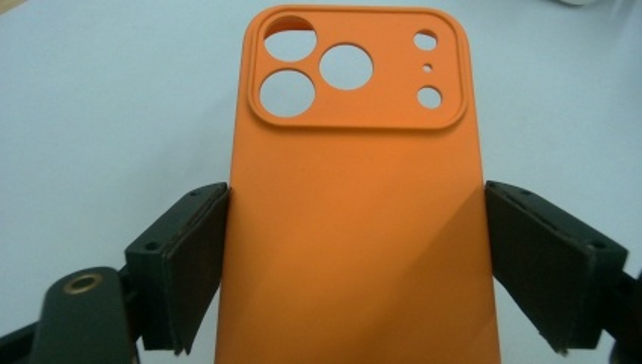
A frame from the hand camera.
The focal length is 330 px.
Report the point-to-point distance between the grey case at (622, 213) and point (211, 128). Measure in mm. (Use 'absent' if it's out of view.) absent
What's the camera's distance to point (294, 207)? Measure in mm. 85
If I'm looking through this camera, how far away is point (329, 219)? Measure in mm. 84
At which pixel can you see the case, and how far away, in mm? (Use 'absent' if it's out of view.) (356, 137), 89 millimeters
